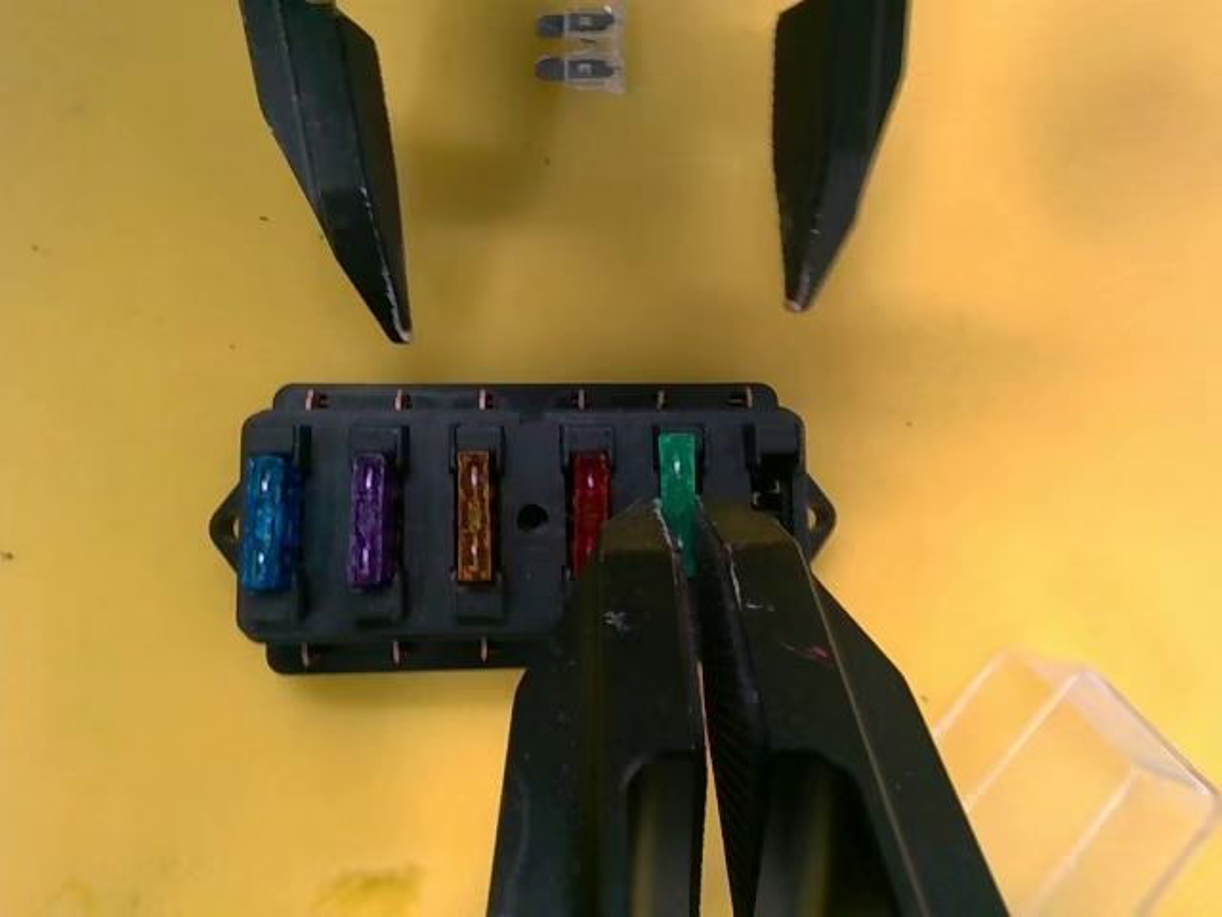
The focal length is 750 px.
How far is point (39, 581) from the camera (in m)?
0.13
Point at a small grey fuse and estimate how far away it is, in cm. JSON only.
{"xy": [579, 48], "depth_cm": 15.4}
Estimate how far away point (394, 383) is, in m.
0.14
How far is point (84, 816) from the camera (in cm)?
12.9
